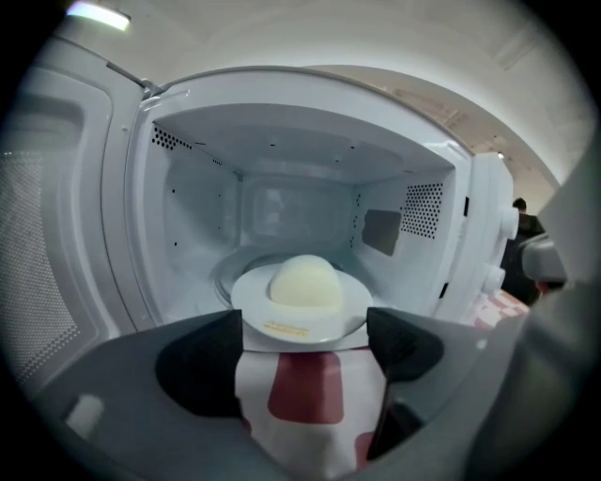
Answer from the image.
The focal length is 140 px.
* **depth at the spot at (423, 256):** 0.138 metres
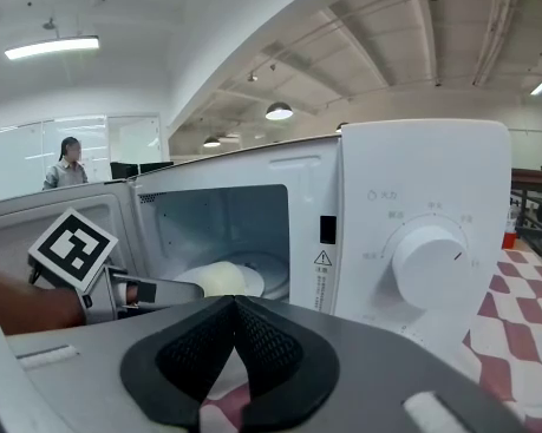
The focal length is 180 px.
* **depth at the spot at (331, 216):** 0.135 metres
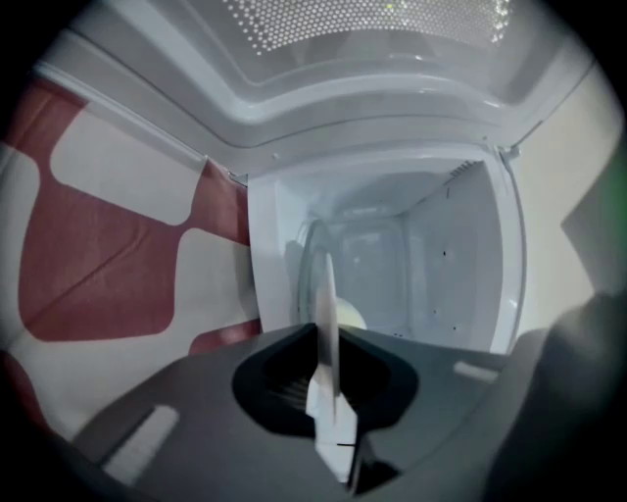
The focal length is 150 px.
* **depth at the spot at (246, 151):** 0.084 metres
